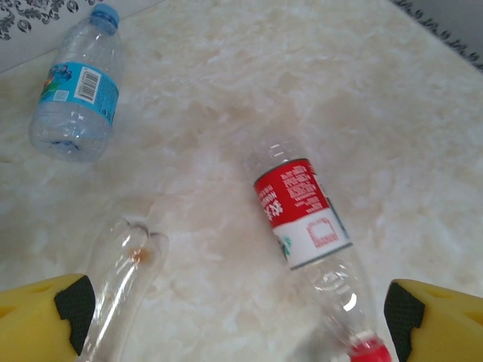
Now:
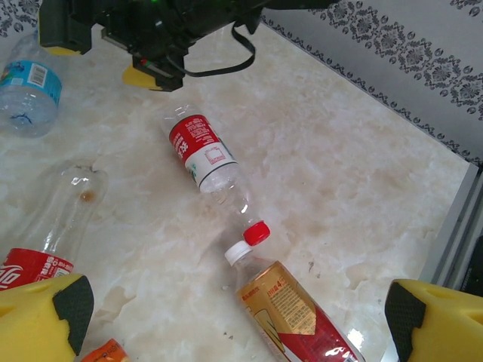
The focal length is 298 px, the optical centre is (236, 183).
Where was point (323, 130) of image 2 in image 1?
[466, 176]
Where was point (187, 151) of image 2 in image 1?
[280, 217]
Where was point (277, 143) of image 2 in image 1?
[398, 193]
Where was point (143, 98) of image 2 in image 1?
[220, 110]
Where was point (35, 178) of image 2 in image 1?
[80, 222]
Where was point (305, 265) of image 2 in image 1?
out of view
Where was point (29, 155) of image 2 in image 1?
[74, 188]
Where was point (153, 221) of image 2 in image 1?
[222, 302]
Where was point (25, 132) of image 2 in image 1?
[71, 157]
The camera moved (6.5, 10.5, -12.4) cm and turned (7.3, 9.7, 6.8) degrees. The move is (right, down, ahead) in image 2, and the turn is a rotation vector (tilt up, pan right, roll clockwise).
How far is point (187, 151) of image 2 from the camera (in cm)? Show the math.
Match in image 1: (280, 217)
Lens distortion: small
Corrected for the turn = (280, 217) rotated by (-7.3, -9.7, -6.8) degrees = (236, 253)
Disparity in y = 253 − 151 = 102 px
Pixels from centre = 253 − 183 = 70 px
Depth = (focal length × move down − pixels from centre × move ahead) / disparity = (298 × 10.5 − 70 × (-12.4)) / 102 = (3129 − (-868)) / 102 = 3997 / 102 = 39.2 cm
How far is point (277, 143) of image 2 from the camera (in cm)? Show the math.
Match in image 1: (398, 193)
Lens distortion: small
Corrected for the turn = (398, 193) rotated by (-7.3, -9.7, -6.8) degrees = (341, 214)
Disparity in y = 214 − 143 = 71 px
Pixels from centre = 214 − 183 = 31 px
Depth = (focal length × move down − pixels from centre × move ahead) / disparity = (298 × 10.5 − 31 × (-12.4)) / 71 = (3129 − (-384.4)) / 71 = 3513.4 / 71 = 49.5 cm
